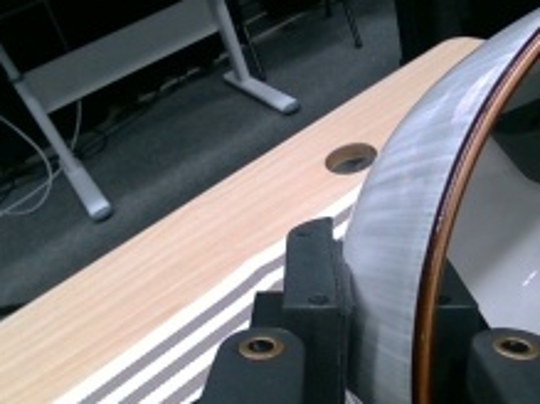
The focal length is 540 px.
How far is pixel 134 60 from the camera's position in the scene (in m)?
1.994

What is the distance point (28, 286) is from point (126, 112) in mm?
975

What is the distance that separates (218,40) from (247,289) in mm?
2221

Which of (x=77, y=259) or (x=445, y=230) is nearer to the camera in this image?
(x=445, y=230)

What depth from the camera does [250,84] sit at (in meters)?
2.185

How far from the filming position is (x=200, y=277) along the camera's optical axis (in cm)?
43.1

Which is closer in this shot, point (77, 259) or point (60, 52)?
point (77, 259)

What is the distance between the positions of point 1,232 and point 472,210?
6.468 ft

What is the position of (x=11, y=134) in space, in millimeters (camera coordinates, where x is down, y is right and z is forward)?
(-234, -907, 1973)

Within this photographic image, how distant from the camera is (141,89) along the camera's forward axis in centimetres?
236.5

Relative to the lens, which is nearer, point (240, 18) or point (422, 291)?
point (422, 291)

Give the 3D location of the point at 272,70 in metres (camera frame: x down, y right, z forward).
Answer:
(-0.561, 0.015, 2.343)

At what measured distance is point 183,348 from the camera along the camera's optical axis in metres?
0.375

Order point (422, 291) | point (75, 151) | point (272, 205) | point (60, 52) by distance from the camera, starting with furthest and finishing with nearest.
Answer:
point (75, 151)
point (60, 52)
point (272, 205)
point (422, 291)

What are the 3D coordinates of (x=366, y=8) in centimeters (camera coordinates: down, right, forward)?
(-92.8, 46.7, 261.3)

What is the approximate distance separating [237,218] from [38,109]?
5.078 ft

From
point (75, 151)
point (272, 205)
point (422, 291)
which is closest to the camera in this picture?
point (422, 291)

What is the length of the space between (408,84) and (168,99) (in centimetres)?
190.0

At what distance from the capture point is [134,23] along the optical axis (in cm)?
195.7

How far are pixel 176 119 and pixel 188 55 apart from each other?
0.388 m

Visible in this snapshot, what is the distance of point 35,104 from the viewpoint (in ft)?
5.920

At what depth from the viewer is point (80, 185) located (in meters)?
1.883

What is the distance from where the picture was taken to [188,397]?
341 mm
